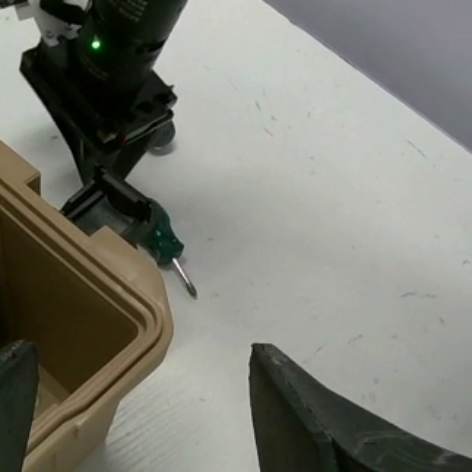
(1) Along the gripper's pointing direction, how far is the fingertip plane from the toolbox seen at [107, 263]?
Solution: 10.9 centimeters
(2) How far should the hand move laterally to line up with the toolbox seen at [107, 263]?
Solution: left: 2.2 centimeters
